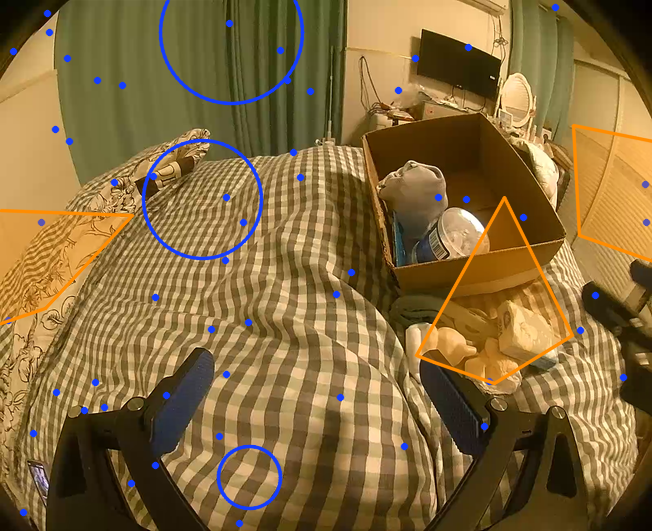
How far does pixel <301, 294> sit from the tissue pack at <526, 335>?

roughly 8.6 inches

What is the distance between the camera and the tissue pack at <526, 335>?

roughly 6.1 inches

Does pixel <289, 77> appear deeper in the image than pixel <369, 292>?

yes

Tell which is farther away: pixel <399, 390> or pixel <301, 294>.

pixel <301, 294>

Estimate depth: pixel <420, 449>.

roughly 5.4 inches

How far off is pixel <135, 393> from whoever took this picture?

roughly 7.5 inches

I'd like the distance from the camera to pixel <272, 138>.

roughly 75.5 inches

